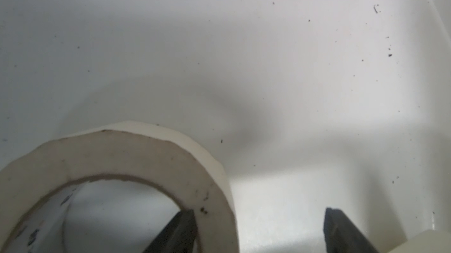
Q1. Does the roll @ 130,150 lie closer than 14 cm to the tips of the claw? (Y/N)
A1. Y.

